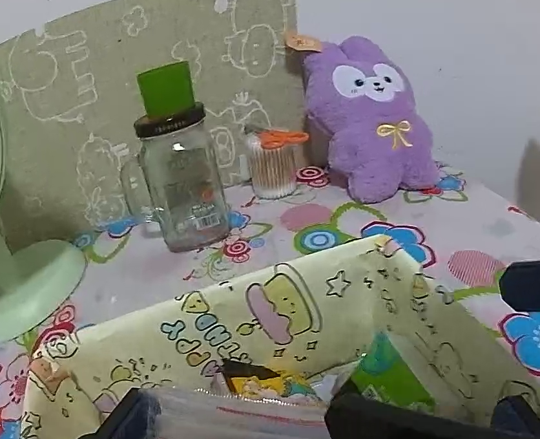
Q1. From where this photo was taken, how far away is the open yellow fabric bin located at (256,306)? In inches, please. Leave out the unit.
A1. 7.6

Q2. I'm checking: pixel (257,8) further than 9 in from the camera? Answer yes or no.
A2. Yes

Q3. Let me check the distance from pixel (257,8) to the open yellow fabric bin located at (256,306). In inches, please. Leave out the unit.
A3. 16.2

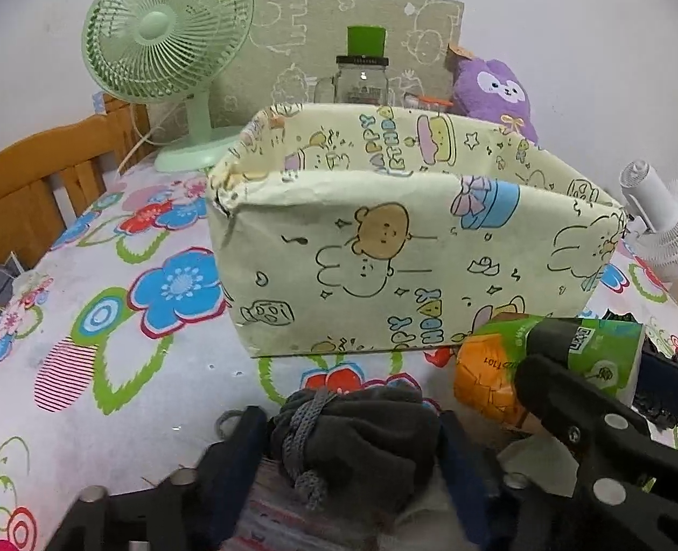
Q4. From where this photo was taken, how far away is pixel (335,102)? In inches, please. Leave out the unit.
A4. 16.4

Q5. I'm checking: pixel (474,313) further than 9 in from the camera? Answer yes or no.
A5. No

Q6. Let me check the distance from pixel (177,503) to pixel (157,211). In inches, please. Leave out the unit.
A6. 12.7

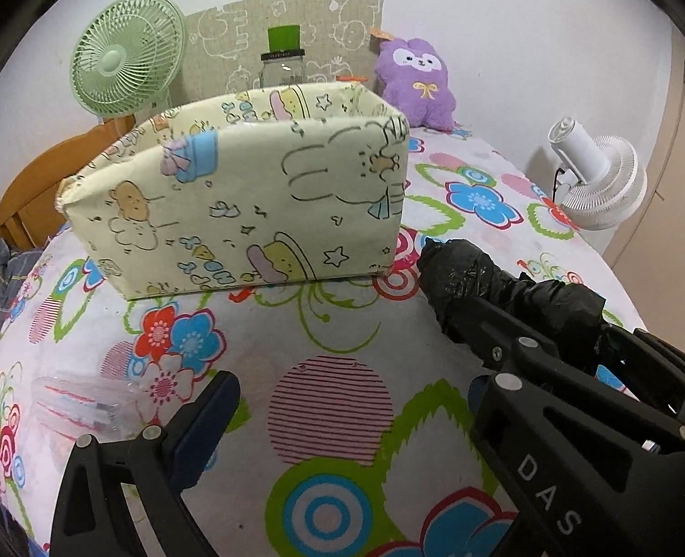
Q7. From where this photo was taken, how far away is pixel (274,227)? In inches, please. Leave out the unit.
A7. 5.2

Q8. I'm checking: the bin located at (241,203) further than 3.1 in from the camera? Answer yes or no.
A8. Yes

Q9. Let me check the distance from pixel (274,227) to the bin located at (241,203). In inches, please. Leave out the unit.
A9. 0.8

